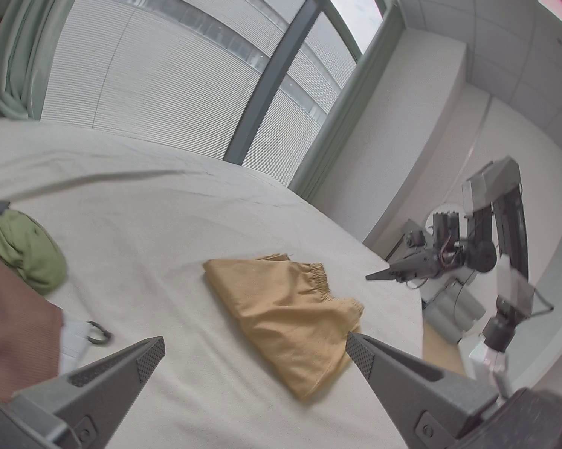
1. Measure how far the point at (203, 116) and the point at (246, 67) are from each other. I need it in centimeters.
47.4 cm
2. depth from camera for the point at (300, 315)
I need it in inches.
10.3 in
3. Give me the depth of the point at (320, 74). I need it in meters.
1.512 m
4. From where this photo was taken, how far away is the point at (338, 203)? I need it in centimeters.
210.4 cm
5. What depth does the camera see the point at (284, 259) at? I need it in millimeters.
456 mm
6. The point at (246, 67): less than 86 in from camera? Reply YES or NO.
YES
